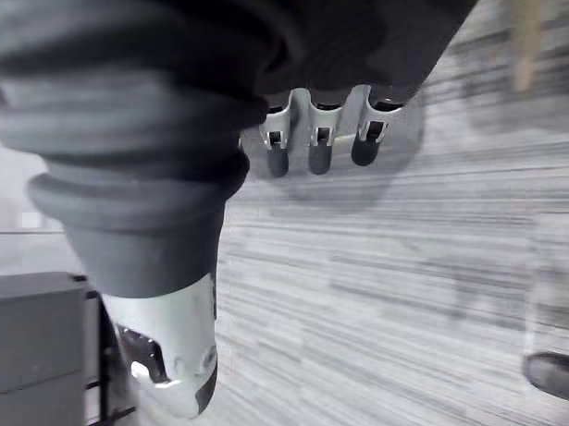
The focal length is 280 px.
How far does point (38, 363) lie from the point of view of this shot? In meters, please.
approximately 1.103 m
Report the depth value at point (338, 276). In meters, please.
approximately 0.733 m
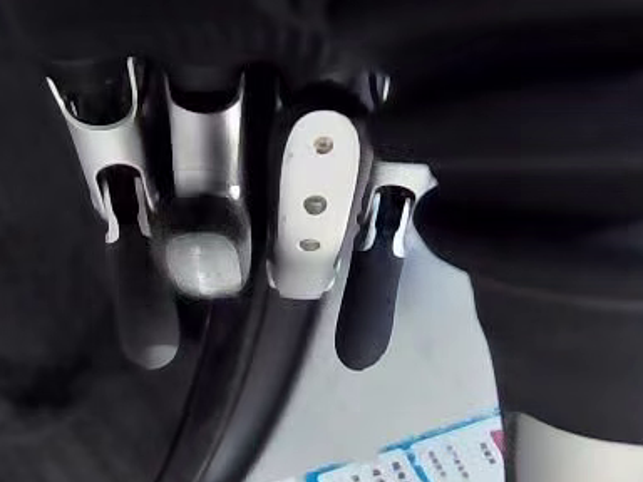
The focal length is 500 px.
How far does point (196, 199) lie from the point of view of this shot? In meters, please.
approximately 0.100 m
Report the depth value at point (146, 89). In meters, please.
approximately 0.093 m
